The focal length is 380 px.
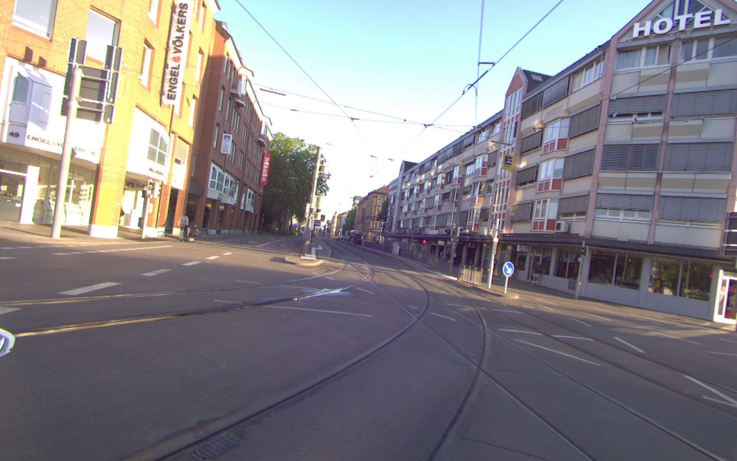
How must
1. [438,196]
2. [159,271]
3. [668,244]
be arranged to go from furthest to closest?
[438,196] > [668,244] > [159,271]

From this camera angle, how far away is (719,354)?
9.48 meters

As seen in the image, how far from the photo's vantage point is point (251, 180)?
5438cm

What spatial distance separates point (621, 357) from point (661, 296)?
1990cm

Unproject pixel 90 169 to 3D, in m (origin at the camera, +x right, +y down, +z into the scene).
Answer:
(-16.09, -3.94, 21.79)

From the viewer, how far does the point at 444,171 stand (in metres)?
55.4

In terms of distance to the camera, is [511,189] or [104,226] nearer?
[104,226]

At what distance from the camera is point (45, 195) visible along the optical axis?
22.6 metres

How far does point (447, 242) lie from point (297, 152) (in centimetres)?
4004

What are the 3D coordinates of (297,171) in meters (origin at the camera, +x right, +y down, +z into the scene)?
(-15.09, -13.88, 78.97)

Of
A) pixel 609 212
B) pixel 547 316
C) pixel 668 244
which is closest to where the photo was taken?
pixel 547 316

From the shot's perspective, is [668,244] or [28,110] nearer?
[28,110]

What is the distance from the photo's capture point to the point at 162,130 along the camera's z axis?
22.3m

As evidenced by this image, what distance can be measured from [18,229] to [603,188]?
30626 millimetres

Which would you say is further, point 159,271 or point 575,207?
point 575,207

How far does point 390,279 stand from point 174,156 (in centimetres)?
1754

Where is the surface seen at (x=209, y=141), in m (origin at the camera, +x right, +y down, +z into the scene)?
(-13.89, -8.24, 32.77)

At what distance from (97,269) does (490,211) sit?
3477cm

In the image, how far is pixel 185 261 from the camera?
42.3ft

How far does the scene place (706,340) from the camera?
40.2 ft

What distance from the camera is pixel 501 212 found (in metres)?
36.2

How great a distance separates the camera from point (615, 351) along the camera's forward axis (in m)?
7.89

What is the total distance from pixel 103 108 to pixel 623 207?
27727mm
